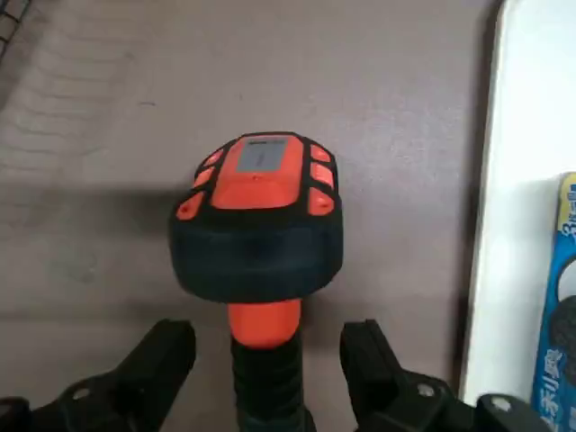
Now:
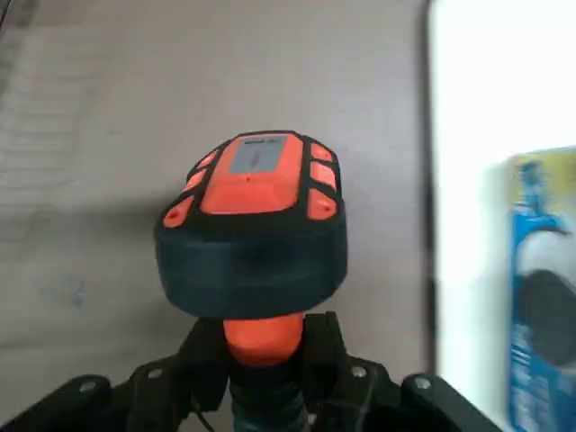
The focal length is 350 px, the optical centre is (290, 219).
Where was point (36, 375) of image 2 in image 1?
[34, 354]
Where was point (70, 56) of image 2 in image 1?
[112, 18]
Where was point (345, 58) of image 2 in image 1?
[401, 52]
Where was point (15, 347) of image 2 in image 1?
[15, 322]
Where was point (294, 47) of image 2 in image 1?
[350, 35]
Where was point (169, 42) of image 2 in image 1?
[219, 15]
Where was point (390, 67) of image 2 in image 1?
[447, 67]
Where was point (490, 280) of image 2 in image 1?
[525, 299]
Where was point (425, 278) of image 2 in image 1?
[459, 290]
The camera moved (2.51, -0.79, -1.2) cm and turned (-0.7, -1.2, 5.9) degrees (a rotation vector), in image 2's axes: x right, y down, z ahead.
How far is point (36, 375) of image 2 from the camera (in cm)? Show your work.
Match in image 1: (34, 354)
Lens distortion: small
Corrected for the turn = (34, 354) rotated by (0.7, 1.2, -5.9) degrees = (61, 372)
Parallax in x = 61 - 36 = 25 px
Pixels from centre = 61 - 290 = -229 px
Depth = (focal length * move right - pixels from centre * move ahead) / parallax = (350 * 2.51 - (-229) * (-1.2)) / 25 = (878.5 - 274.8) / 25 = 603.7 / 25 = 24.1 cm
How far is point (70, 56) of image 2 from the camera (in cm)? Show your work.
Match in image 1: (112, 18)
Lens distortion: small
Corrected for the turn = (112, 18) rotated by (0.7, 1.2, -5.9) degrees = (100, 33)
Parallax in x = 100 - 70 = 30 px
Pixels from centre = 100 - 290 = -190 px
Depth = (focal length * move right - pixels from centre * move ahead) / parallax = (350 * 2.51 - (-190) * (-1.2)) / 30 = (878.5 - 228) / 30 = 650.5 / 30 = 21.7 cm
